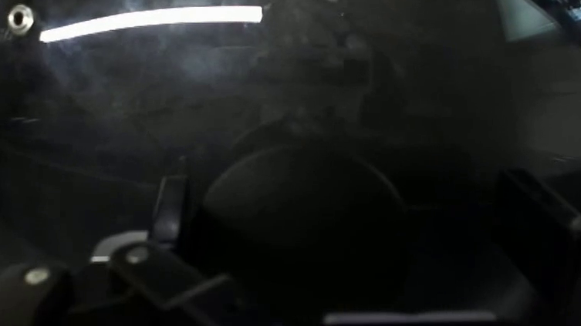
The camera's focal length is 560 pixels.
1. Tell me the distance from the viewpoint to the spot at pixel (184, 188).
5.8 inches
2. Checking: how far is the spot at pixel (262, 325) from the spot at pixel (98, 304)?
1.3 inches
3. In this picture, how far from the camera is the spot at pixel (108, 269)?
4.3 inches
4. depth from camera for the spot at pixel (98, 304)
4.0 inches
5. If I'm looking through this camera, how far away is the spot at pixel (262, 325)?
3.4 inches
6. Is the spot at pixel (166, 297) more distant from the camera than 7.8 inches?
No
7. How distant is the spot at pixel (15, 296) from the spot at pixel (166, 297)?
1.0 inches
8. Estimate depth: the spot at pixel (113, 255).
4.3 inches
